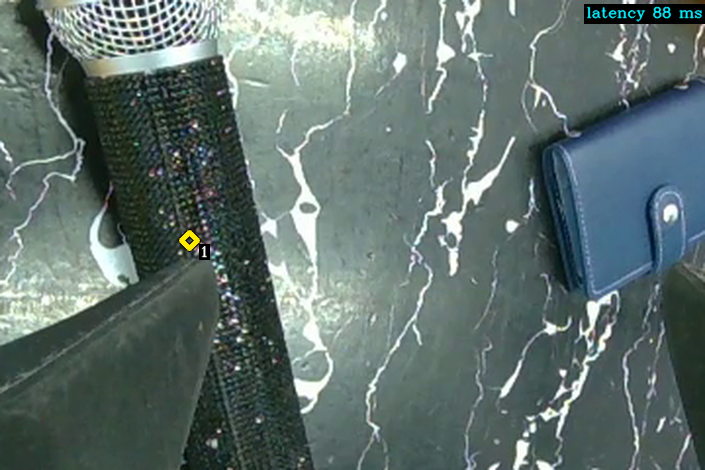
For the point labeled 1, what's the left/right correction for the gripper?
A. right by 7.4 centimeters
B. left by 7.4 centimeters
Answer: B. left by 7.4 centimeters
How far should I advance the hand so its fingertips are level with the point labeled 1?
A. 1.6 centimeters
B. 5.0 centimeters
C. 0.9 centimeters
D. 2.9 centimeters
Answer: B. 5.0 centimeters
